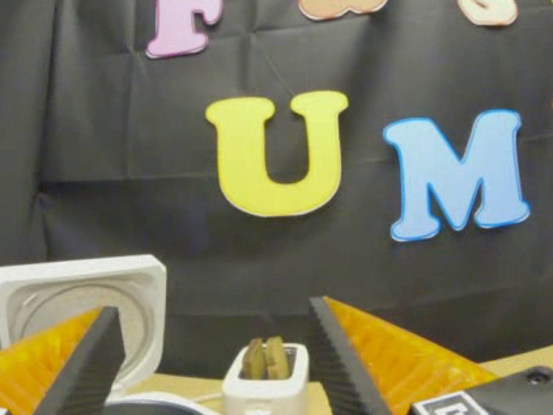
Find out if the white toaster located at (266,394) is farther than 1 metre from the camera no
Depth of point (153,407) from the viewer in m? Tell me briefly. 0.631 metres.
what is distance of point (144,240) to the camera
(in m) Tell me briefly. 1.110 metres from the camera.
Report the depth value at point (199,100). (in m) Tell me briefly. Its depth is about 1.118 metres.
